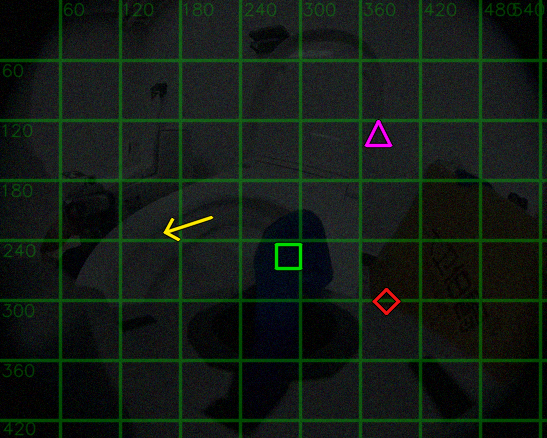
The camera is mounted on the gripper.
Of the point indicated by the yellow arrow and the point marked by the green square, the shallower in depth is the point marked by the green square.
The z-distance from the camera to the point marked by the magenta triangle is 22.5 cm.
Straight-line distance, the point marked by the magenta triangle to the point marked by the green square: 35.6 cm.
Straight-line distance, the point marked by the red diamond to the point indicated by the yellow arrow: 78.9 cm.
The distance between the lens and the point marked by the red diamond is 40.9 cm.
